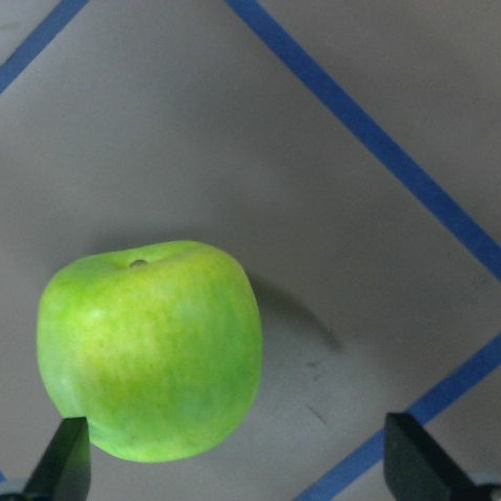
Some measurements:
Which way is the yellow-green apple at pixel x=150, y=351 from the gripper, left or right?
Left
Give the vertical distance between the gripper's pointing direction and the yellow-green apple at pixel x=150, y=351 in the hand-mounted camera view.
3.0cm up
